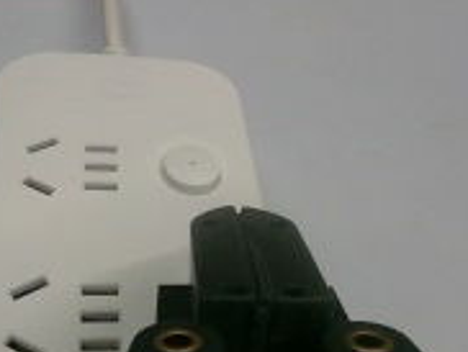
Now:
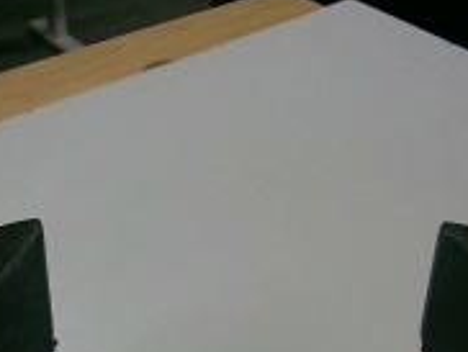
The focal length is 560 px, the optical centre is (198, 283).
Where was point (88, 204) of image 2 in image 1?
[358, 111]
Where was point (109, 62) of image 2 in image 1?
out of view
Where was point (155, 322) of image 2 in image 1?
out of view
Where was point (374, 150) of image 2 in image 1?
out of view
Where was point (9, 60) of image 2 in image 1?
out of view
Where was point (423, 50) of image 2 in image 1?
out of view
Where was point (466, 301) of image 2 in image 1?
on the gripper
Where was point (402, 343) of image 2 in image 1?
out of view
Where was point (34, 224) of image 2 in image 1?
on the gripper
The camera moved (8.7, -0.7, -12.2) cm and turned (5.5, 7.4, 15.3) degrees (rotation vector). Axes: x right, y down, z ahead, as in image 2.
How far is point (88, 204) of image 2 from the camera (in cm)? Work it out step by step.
Same point in image 1: (358, 111)
Lens distortion: small
Without the rotation = (358, 111) rotated by (-5.5, -7.4, -15.3) degrees = (239, 146)
Parallax in x = 239 - 88 = 151 px
Pixels from centre = 239 - 198 = 41 px
Depth = (focal length × move right - pixels from centre × move ahead) / parallax = (560 × 8.7 - 41 × (-12.2)) / 151 = (4872 - (-500.2)) / 151 = 5372.2 / 151 = 35.6 cm
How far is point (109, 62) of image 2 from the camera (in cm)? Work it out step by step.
Same point in image 1: out of view, so can't triangulate
Estimated depth ≈ 50.9 cm
